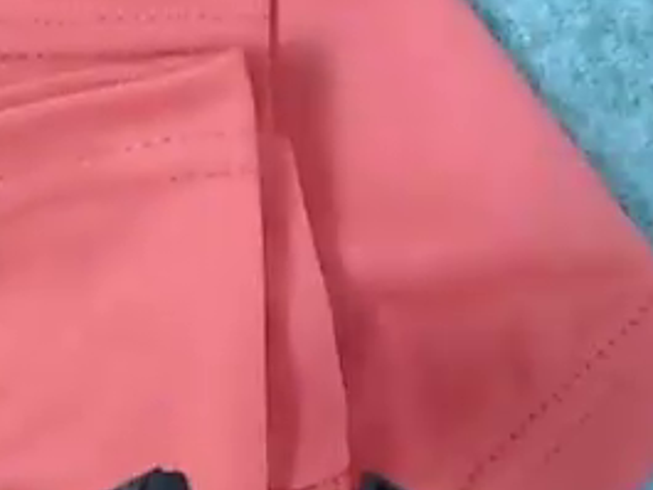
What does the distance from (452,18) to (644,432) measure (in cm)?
7.9

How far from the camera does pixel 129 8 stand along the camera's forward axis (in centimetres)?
17.8

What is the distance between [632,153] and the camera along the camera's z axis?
0.694 ft

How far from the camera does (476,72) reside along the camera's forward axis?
192 mm

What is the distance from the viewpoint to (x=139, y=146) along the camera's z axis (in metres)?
0.158

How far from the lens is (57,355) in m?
0.168

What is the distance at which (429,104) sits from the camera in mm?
190

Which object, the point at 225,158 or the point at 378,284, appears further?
the point at 378,284

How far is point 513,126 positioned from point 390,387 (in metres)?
0.049

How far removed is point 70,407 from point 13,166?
3.8 centimetres

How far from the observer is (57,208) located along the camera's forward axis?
0.539 ft

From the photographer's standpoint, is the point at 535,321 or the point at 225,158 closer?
the point at 225,158

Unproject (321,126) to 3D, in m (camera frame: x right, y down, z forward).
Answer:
(-0.001, -0.020, 0.186)

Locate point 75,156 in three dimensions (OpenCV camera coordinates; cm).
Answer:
(-3.6, -1.3, 16.0)

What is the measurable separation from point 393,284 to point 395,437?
2.8cm

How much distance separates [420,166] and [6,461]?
0.084 m

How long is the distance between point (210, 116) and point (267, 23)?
0.097 feet

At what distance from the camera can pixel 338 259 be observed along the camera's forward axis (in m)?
0.185

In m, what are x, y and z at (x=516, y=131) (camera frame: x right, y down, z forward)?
(0.032, -0.019, 0.192)

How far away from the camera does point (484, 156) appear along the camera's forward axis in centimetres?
19.1
